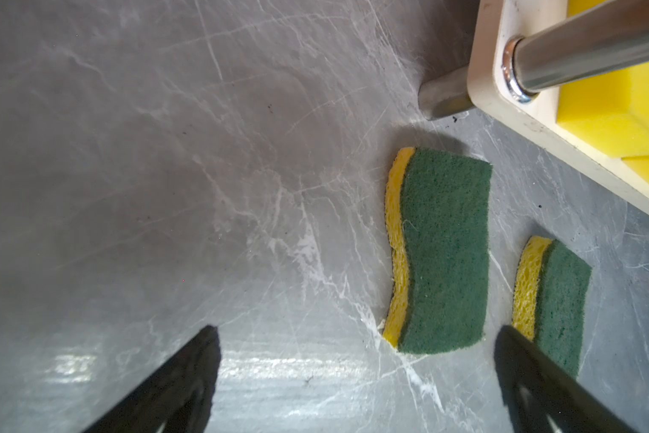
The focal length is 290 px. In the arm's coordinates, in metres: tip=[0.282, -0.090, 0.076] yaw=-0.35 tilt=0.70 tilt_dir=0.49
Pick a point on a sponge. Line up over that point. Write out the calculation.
Sponge: pixel (438, 186)
Spot straight below the gripper: (294, 287)
Error right in the picture ≈ 0.080 m
Error up in the picture ≈ 0.050 m
Picture right, in the arm's axes = (cos(yaw), sin(yaw)) = (cos(-0.35), sin(-0.35)) = (0.939, -0.343)
Picture up, in the arm's axes = (-sin(yaw), cos(yaw)) = (0.343, 0.939)
Move = error right × picture right + error up × picture up = 0.080 × (0.939, -0.343) + 0.050 × (0.343, 0.939) = (0.092, 0.020) m
New position = tip + move = (0.282, -0.090) + (0.092, 0.020) = (0.374, -0.070) m
Distance to move = √(0.092² + 0.020²) = 0.094 m
Lined up before moving (within 0.02 m)? 0.094 ≥ 0.02, so no
